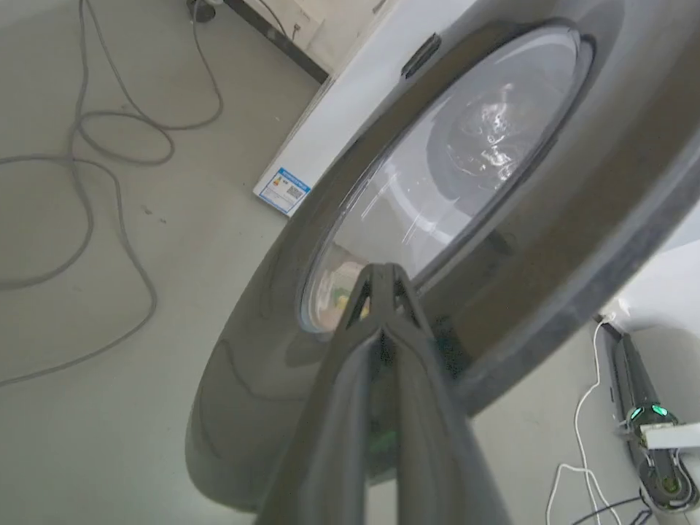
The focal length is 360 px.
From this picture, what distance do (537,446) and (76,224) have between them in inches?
47.67

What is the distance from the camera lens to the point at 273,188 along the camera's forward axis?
737mm

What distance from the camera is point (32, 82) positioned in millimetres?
619

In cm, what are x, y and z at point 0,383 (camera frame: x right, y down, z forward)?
(-43.5, 15.0, 47.1)

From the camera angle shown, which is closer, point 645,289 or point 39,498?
point 39,498

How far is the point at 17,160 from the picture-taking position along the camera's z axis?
1.867 feet

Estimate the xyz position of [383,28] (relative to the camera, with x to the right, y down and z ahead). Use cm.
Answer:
(4.1, -29.2, 43.1)

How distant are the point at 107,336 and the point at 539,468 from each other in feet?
3.590

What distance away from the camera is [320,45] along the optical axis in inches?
40.62

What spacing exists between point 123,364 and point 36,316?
12.9cm

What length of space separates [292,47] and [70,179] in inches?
27.54

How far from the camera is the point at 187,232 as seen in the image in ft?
2.214

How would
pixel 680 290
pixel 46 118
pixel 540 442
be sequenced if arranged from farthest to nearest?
1. pixel 680 290
2. pixel 540 442
3. pixel 46 118

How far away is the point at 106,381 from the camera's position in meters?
0.533

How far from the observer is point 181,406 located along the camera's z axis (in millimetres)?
570

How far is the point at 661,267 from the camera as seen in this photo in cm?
114.9

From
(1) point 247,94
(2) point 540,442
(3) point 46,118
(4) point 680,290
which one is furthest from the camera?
(4) point 680,290

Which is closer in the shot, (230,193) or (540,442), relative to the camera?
(230,193)

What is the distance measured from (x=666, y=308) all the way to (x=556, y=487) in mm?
859

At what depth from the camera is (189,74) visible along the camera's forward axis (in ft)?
2.613

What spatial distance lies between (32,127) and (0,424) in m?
0.444

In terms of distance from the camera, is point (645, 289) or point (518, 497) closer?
point (518, 497)

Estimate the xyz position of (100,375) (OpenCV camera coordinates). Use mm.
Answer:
(-348, 158, 532)
